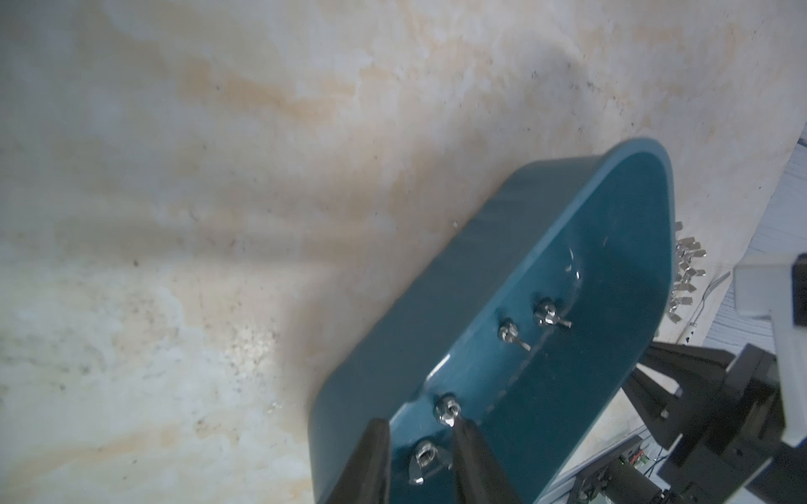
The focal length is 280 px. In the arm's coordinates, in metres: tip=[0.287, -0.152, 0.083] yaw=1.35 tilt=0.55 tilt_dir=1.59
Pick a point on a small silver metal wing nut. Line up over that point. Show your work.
Small silver metal wing nut: pixel (426, 455)
Spot straight below the gripper: (396, 401)
Offset right in the picture ≈ 0.052 m
Offset up in the picture ≈ -0.119 m
Picture right, in the arm's axes = (cos(yaw), sin(yaw)) = (cos(1.35), sin(1.35)) = (0.219, 0.976)
Picture up, in the arm's axes = (-sin(yaw), cos(yaw)) = (-0.976, 0.219)
Move = offset right · picture right + offset up · picture up = 0.052 · (0.219, 0.976) + (-0.119) · (-0.976, 0.219) = (0.128, 0.025) m
Target = tip + move = (0.287, -0.152) + (0.128, 0.025) = (0.415, -0.127) m
Length of the move = √(0.128² + 0.025²) = 0.130 m
Lined up before moving (within 0.02 m)? 0.130 ≥ 0.02, so no
